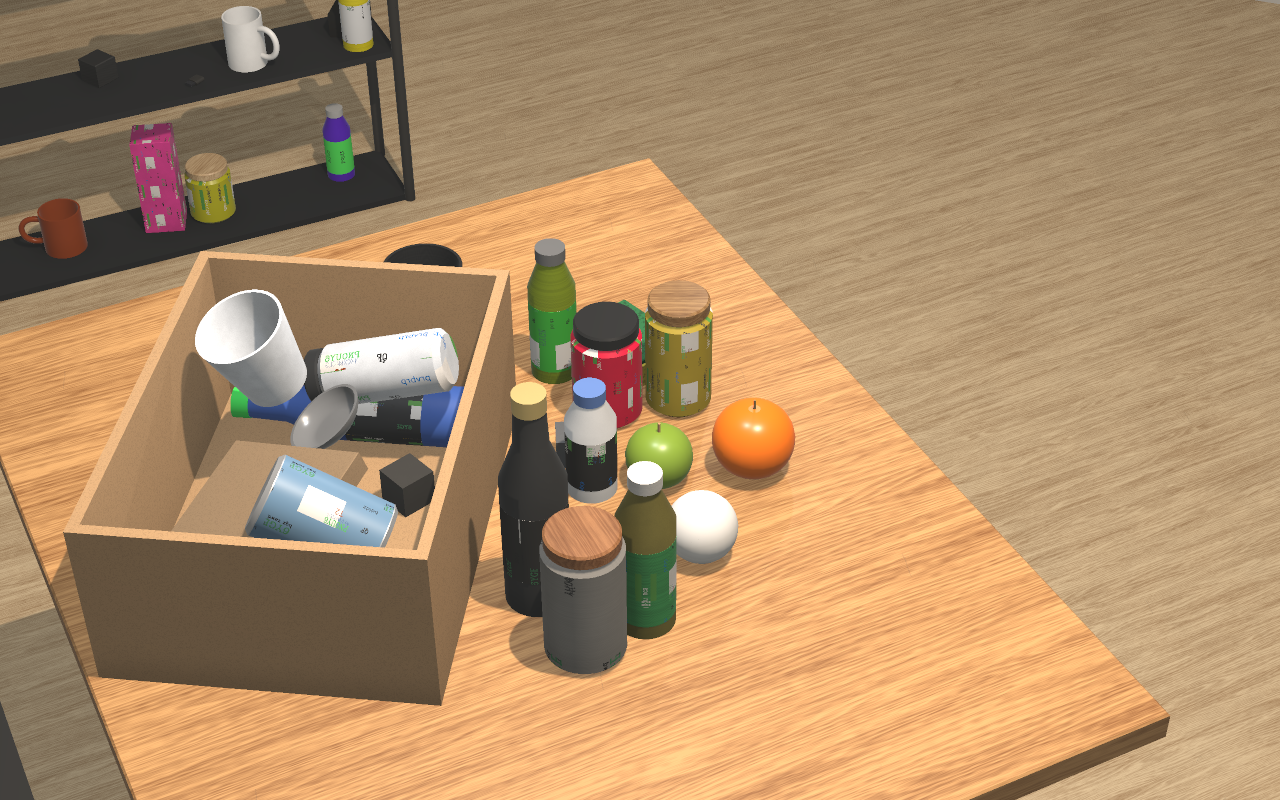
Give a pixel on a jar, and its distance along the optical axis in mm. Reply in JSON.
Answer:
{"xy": [385, 366], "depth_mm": 1917}

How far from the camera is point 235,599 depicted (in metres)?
1.703

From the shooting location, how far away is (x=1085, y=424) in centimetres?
319.0

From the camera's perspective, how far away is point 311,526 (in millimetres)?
1707

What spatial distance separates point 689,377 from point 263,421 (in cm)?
42.4

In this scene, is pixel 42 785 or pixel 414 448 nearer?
pixel 414 448

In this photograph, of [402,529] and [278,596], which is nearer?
[278,596]

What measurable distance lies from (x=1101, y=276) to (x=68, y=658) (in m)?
1.788

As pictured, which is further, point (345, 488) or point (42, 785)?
point (42, 785)

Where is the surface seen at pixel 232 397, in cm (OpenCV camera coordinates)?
(-39.6, -0.2, 201.0)

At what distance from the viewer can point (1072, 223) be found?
11.868 ft

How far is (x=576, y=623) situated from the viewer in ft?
5.701

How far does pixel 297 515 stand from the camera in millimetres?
1705

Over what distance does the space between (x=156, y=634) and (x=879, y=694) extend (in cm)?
61.4

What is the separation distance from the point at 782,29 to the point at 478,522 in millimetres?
2474

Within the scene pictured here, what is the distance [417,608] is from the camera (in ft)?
5.529

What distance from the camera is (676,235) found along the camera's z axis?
2.301 m

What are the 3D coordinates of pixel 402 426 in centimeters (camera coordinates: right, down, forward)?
(-22.7, 2.5, 198.1)
